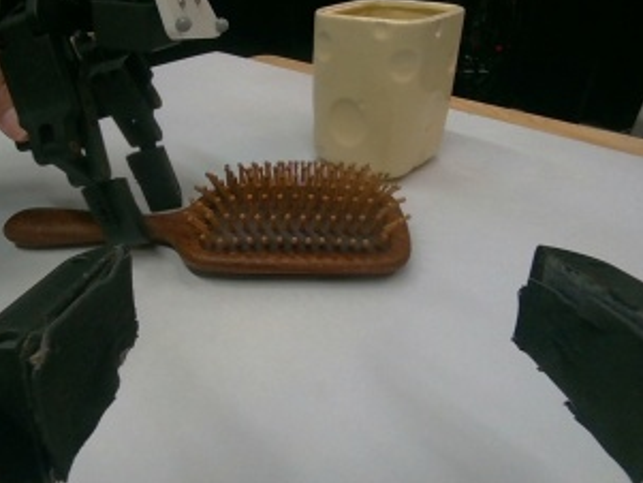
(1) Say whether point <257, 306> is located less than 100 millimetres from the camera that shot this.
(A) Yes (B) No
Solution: B
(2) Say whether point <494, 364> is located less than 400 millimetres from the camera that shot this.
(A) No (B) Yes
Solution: B
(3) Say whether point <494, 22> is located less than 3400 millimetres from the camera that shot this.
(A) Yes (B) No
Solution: A
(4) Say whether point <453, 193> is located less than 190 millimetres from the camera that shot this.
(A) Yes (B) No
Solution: B
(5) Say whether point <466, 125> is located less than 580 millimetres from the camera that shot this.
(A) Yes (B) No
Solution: A
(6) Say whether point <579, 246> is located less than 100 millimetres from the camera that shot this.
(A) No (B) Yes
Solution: A
